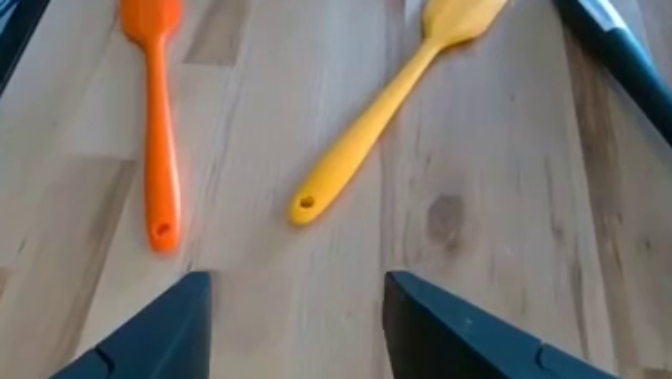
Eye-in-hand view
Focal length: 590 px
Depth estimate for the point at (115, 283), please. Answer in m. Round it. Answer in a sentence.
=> From the viewpoint of this photo, the point at (115, 283) is 0.26 m away.
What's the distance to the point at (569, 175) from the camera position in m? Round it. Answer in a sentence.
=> The range from the camera to the point at (569, 175) is 0.30 m.
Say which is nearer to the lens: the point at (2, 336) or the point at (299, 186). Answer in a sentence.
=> Checking the point at (2, 336) against the point at (299, 186), the one with less depth is the point at (2, 336).
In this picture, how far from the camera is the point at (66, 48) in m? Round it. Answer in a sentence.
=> The point at (66, 48) is at a depth of 0.34 m.
